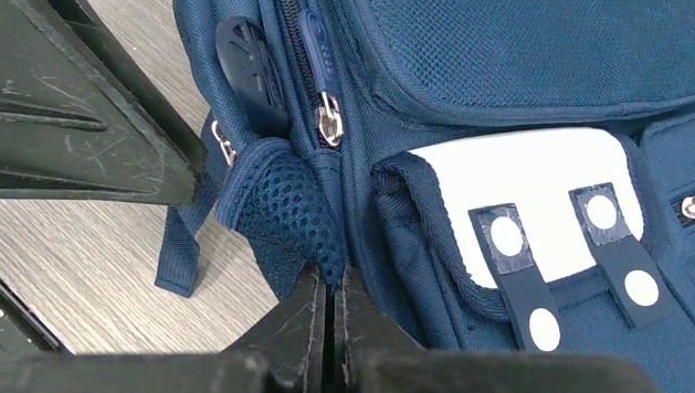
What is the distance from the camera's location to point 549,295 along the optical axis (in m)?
0.162

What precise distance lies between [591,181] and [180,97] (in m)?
0.270

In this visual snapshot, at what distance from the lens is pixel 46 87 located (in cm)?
14.0

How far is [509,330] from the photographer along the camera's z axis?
0.154 metres

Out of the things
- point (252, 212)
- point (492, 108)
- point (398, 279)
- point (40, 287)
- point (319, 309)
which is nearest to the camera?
point (319, 309)

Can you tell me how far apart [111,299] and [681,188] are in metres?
0.334

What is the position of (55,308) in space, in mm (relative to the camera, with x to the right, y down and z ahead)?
(-196, 75, 311)

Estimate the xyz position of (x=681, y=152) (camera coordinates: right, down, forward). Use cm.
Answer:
(16.3, -2.1, 23.5)

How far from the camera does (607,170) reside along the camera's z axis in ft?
0.645

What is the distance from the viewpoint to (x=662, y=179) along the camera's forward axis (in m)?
0.227

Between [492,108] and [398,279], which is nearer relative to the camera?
[398,279]

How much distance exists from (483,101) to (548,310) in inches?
3.03

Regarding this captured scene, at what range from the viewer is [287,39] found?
0.167 meters

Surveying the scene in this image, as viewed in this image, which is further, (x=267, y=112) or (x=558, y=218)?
(x=558, y=218)

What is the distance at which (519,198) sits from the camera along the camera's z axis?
0.574ft

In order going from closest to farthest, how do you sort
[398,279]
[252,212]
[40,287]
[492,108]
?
[252,212], [398,279], [492,108], [40,287]

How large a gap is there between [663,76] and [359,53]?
0.158 meters

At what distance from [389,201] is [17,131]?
4.57 inches

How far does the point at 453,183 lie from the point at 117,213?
25.2 cm

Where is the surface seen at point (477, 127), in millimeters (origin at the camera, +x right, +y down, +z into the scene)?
(49, -26, 184)

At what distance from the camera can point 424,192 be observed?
6.13 inches

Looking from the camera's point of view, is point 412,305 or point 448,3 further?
point 448,3

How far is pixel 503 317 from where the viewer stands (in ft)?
0.496
